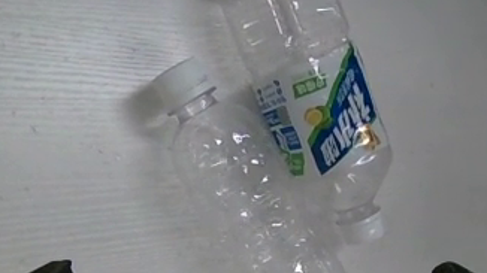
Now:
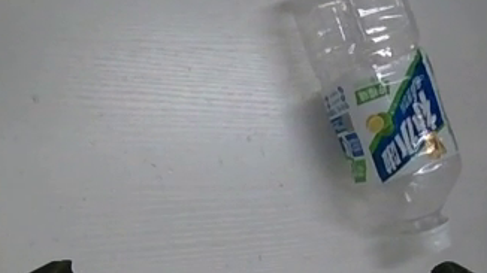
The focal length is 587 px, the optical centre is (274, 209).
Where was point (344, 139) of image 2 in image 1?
[278, 132]
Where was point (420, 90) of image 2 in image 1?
[354, 82]
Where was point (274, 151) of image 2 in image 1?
[215, 143]
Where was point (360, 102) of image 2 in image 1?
[298, 95]
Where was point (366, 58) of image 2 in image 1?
[303, 51]
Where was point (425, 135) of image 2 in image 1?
[360, 126]
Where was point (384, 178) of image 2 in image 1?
[323, 170]
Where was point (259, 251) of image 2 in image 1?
[205, 243]
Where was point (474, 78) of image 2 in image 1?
[396, 69]
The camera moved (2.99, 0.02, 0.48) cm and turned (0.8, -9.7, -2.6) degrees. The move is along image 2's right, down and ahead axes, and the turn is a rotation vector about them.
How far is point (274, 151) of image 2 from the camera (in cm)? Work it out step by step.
Same point in image 1: (215, 143)
Lens distortion: small
With the camera's turn undone = (215, 143) rotated by (-0.8, 9.7, 2.6) degrees = (317, 151)
Shift in x = 317 − 274 = 43 px
Pixels from centre = 317 − 274 = 43 px
Depth = (focal length × move right − pixels from centre × move ahead) / shift = (587 × 2.99 − 43 × 0.48) / 43 = (1755.13 − 20.64) / 43 = 1734.49 / 43 = 40.3 cm
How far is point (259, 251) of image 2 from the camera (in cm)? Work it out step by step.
Same point in image 1: (205, 243)
Lens distortion: small
With the camera's turn undone = (205, 243) rotated by (-0.8, 9.7, 2.6) degrees = (303, 250)
Shift in x = 303 − 259 = 44 px
Pixels from centre = 303 − 274 = 29 px
Depth = (focal length × move right − pixels from centre × move ahead) / shift = (587 × 2.99 − 29 × 0.48) / 44 = (1755.13 − 13.92) / 44 = 1741.21 / 44 = 39.6 cm
